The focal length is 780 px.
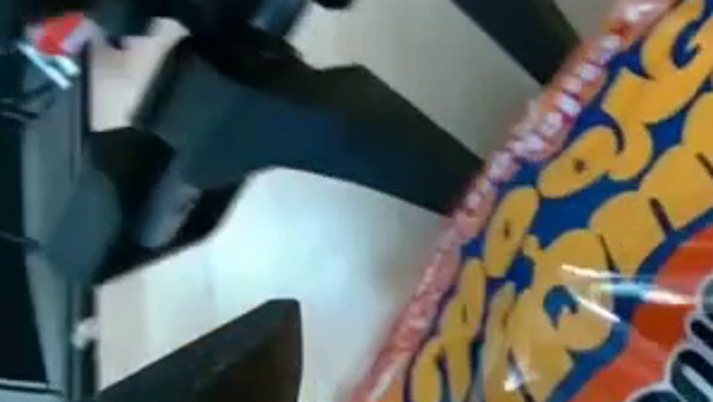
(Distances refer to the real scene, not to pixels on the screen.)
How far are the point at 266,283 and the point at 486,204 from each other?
0.158 m

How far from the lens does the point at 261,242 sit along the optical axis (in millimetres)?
277

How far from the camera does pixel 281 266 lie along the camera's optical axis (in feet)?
0.862

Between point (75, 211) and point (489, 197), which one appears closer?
point (489, 197)

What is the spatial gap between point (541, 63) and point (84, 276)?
0.119 metres

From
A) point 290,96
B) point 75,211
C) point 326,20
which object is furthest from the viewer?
point 326,20

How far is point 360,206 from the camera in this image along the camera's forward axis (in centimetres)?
23.7

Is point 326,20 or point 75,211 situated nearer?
point 75,211

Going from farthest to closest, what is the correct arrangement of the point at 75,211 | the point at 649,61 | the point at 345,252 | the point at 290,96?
1. the point at 345,252
2. the point at 75,211
3. the point at 290,96
4. the point at 649,61

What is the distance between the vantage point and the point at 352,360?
220 millimetres

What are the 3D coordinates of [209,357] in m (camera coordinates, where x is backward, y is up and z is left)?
(-0.086, -0.017, 0.015)

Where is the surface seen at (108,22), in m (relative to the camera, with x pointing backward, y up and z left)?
(-0.173, 0.037, 0.051)

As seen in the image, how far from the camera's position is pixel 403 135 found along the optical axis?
0.176 meters

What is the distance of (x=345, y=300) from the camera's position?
230 millimetres

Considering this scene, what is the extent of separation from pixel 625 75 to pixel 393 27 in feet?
0.495

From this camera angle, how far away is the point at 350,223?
238 millimetres

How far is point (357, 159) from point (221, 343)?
0.091 meters

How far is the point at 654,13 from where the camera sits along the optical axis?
0.106m

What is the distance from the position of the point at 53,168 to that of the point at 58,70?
0.223 ft

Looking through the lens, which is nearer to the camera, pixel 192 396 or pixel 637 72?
pixel 192 396

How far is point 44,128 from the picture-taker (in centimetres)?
50.8

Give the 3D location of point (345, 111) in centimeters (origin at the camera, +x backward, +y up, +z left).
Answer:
(-17.4, 2.0, 0.2)

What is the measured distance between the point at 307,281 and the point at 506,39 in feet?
0.378
